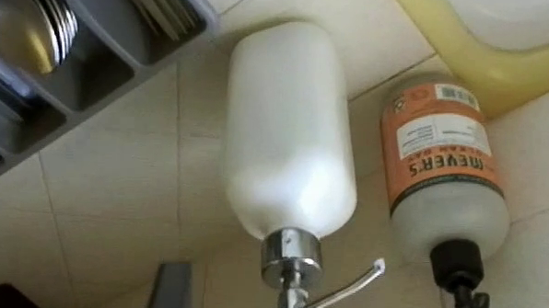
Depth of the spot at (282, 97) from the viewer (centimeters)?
~37.3 cm
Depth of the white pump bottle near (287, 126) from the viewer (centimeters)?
~35.7 cm
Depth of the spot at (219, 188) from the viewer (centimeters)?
~54.1 cm
